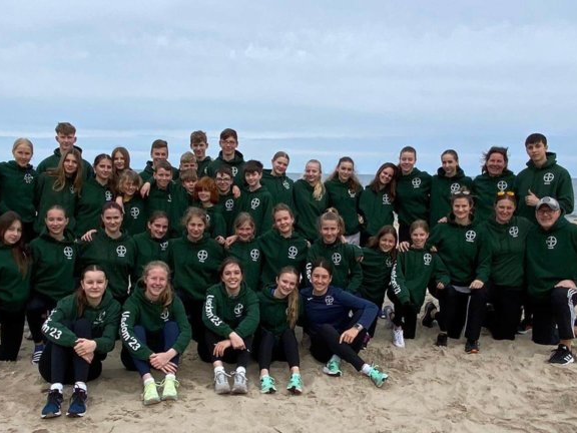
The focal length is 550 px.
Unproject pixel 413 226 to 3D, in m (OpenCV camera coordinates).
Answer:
(1.48, 0.11, 6.65)

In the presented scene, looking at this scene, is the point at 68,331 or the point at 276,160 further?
the point at 276,160

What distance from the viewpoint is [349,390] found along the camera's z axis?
5.16 metres

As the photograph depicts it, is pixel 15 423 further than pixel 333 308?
No

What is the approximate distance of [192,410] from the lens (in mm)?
4581

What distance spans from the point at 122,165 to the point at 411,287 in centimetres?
378

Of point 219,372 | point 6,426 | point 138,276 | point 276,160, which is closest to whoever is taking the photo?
point 6,426

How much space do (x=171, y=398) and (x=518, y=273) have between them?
418cm

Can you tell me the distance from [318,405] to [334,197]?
3302 millimetres

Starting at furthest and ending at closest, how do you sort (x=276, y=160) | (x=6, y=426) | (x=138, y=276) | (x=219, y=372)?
1. (x=276, y=160)
2. (x=138, y=276)
3. (x=219, y=372)
4. (x=6, y=426)

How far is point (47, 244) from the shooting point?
569 cm

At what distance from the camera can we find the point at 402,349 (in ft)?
20.8

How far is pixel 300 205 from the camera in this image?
7453mm

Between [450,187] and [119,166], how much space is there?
4.29 metres

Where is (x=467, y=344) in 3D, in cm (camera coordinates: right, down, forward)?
(201, 144, 634)

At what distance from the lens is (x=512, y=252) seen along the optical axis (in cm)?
656

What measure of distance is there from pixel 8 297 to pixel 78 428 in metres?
1.86

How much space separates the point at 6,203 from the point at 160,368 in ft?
9.63

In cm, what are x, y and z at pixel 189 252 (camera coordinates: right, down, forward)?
(-109, 39, 608)

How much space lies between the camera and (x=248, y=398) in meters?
4.86

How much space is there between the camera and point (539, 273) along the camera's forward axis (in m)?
6.43

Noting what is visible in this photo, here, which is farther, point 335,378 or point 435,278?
point 435,278

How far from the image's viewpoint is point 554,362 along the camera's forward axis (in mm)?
5943
